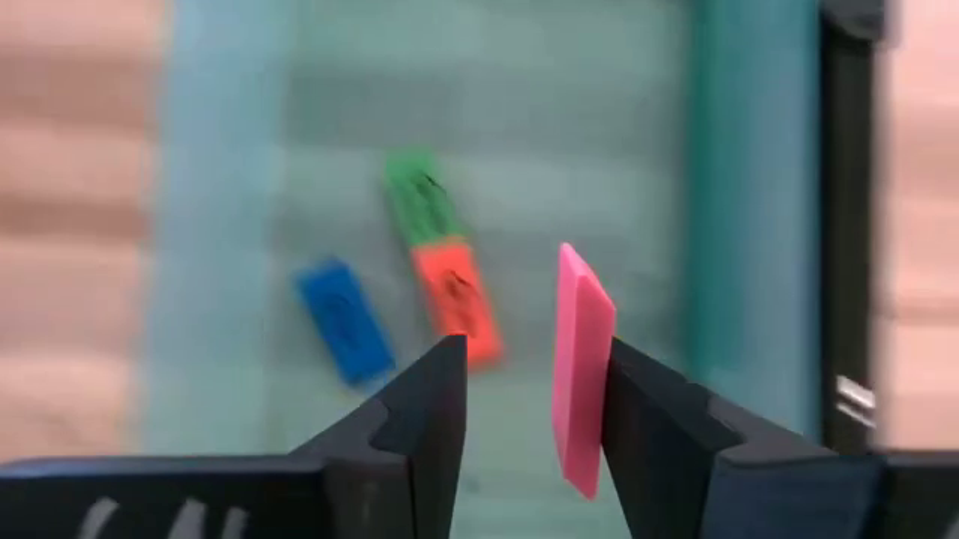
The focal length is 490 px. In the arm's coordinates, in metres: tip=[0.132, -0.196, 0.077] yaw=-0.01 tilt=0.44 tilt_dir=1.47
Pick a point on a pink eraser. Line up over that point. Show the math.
Pink eraser: pixel (582, 367)
Spot straight below the gripper: (537, 353)
Offset right in the picture ≈ 0.006 m
Offset up in the picture ≈ -0.001 m
Picture right, in the arm's axes = (cos(yaw), sin(yaw)) = (cos(-0.01), sin(-0.01)) = (1.000, -0.010)
Picture up, in the arm's axes = (-sin(yaw), cos(yaw)) = (0.010, 1.000)
Move = offset right · picture right + offset up · picture up = 0.006 · (1.000, -0.010) + (-0.001) · (0.010, 1.000) = (0.006, -0.001) m
Goal = tip + move = (0.132, -0.196) + (0.006, -0.001) = (0.138, -0.197) m
Length of the move = √(0.006² + (-0.001)²) = 0.006 m
Lined up to begin with (within 0.02 m)? 0.006 < 0.02, so yes
